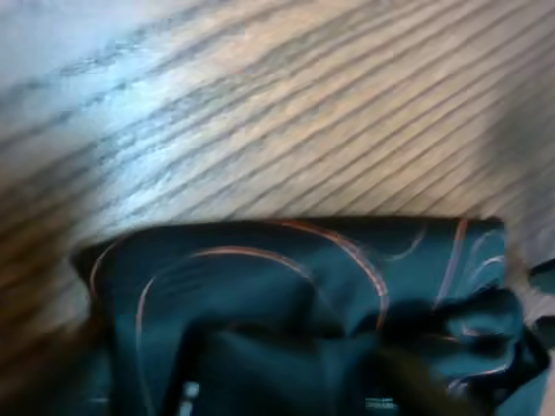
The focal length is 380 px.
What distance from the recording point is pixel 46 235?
0.084 meters

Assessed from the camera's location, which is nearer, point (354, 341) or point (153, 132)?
point (153, 132)

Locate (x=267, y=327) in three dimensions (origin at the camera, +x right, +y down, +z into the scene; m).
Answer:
(-0.003, 0.034, 0.107)

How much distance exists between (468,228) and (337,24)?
90 millimetres

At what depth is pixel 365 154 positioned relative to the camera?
0.138 metres

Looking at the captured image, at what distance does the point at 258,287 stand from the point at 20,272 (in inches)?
2.33

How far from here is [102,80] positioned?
0.290 ft

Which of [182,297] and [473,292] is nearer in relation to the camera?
[182,297]

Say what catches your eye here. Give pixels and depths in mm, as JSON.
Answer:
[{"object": "jersey", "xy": [315, 313], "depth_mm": 114}]

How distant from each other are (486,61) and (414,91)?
0.050m

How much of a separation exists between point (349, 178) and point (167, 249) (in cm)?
7.0

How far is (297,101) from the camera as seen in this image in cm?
12.0

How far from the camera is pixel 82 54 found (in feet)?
0.281

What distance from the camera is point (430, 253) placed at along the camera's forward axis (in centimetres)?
13.5

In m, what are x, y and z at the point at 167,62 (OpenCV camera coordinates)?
(-0.029, -0.038, 0.097)

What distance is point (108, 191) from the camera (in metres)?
0.091

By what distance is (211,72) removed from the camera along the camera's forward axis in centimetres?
10.4

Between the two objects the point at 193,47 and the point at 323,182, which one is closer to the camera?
the point at 193,47
